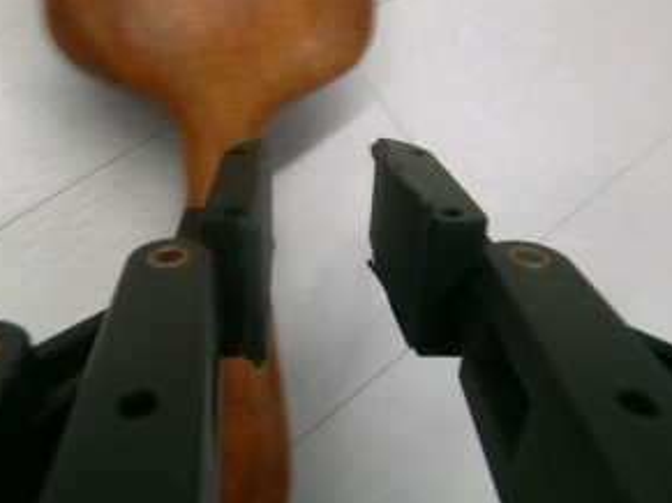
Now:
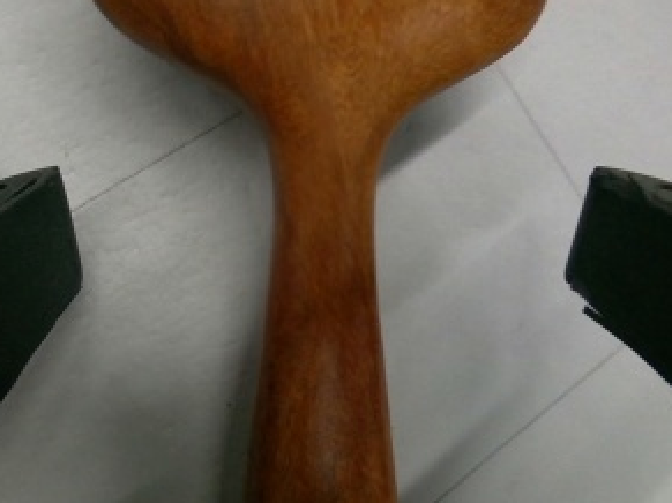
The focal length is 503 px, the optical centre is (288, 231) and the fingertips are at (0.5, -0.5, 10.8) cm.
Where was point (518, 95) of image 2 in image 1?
[386, 105]
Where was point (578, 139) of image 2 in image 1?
[433, 136]
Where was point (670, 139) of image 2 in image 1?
[507, 135]
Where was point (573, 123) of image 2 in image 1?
[430, 124]
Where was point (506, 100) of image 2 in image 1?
[377, 109]
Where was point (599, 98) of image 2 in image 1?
[449, 105]
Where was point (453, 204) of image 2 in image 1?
[336, 187]
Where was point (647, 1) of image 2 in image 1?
[485, 33]
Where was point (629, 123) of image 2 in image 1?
[473, 123]
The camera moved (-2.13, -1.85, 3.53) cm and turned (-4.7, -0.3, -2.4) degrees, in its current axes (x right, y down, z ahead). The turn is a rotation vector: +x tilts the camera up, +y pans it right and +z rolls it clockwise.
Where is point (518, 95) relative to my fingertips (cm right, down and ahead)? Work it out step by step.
Same point in image 1: (386, 105)
Lens distortion: small
Corrected for the turn = (386, 105) rotated by (4.7, 0.3, 2.4) degrees = (397, 64)
Disparity in x = 397 − 518 = -121 px
Pixels from centre = 397 − 288 = 109 px
Depth = (focal length × move right − pixels from centre × move ahead) / disparity = (503 × (-2.13) − 109 × 3.53) / (-121) = (-1071.39 − 384.77) / (-121) = -1456.16 / (-121) = 12.0 cm
Right of the camera = (x − centre x) × depth / focal length = (518 − 288) × 12.0 / 503 = 5.5 cm
Down from the camera = (y − centre y) × depth / focal length = (95 − 231) × 12.0 / 503 = -3.2 cm
From the fingertips = (right, down, depth) − fingertips = (5.5, -3.2, 12.0) − (0.5, -0.5, 10.8) = (5.0, -2.7, 1.2) cm
Is that point where the fingertips would close? no
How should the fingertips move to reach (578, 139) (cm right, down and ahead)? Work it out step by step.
Same point in image 1: (433, 136)
Lens distortion: small
Corrected for the turn = (433, 136) rotated by (4.7, 0.3, 2.4) degrees = (443, 99)
Disparity in x = 443 − 578 = -135 px
Pixels from centre = 443 − 288 = 155 px
Depth = (focal length × move right − pixels from centre × move ahead) / disparity = (503 × (-2.13) − 155 × 3.53) / (-135) = (-1071.39 − 547.15) / (-135) = -1618.54 / (-135) = 12.0 cm
Right of the camera = (x − centre x) × depth / focal length = (578 − 288) × 12.0 / 503 = 6.9 cm
Down from the camera = (y − centre y) × depth / focal length = (139 − 231) × 12.0 / 503 = -2.2 cm
From the fingertips = (right, down, depth) − fingertips = (6.9, -2.2, 12.0) − (0.5, -0.5, 10.8) = (6.4, -1.7, 1.2) cm
Is that point where the fingertips would close? no
